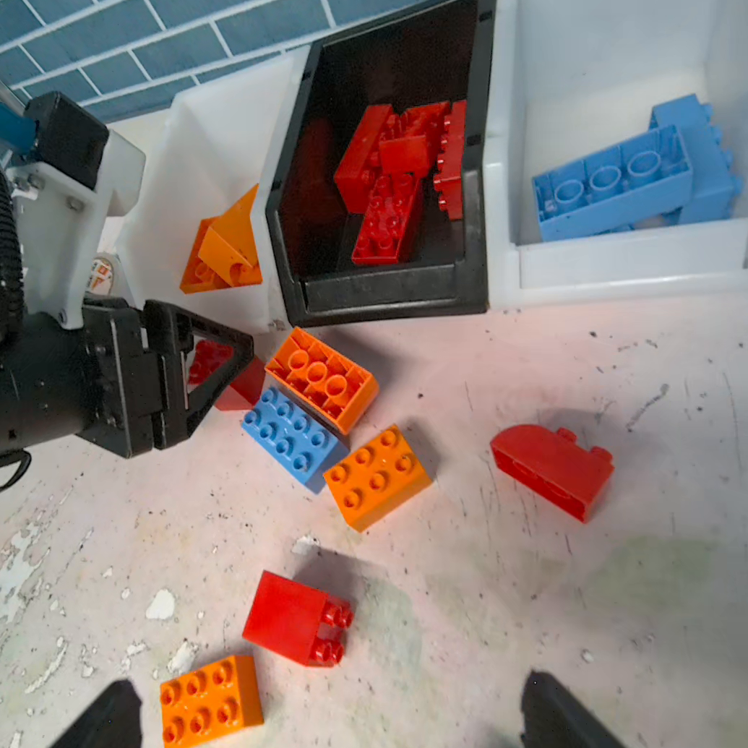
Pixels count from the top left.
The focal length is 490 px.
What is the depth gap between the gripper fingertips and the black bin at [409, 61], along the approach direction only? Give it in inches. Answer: 12.9 in
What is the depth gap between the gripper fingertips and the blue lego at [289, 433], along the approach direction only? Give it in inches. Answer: 7.6 in
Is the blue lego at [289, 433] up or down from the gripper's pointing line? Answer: down
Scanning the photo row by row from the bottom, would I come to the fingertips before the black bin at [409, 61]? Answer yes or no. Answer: yes
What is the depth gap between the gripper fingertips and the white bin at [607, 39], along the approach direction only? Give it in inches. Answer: 11.5 in
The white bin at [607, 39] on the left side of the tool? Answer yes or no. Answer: no
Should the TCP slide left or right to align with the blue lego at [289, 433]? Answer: left
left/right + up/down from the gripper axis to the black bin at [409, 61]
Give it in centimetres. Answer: right: 5.9 cm / up: 14.2 cm
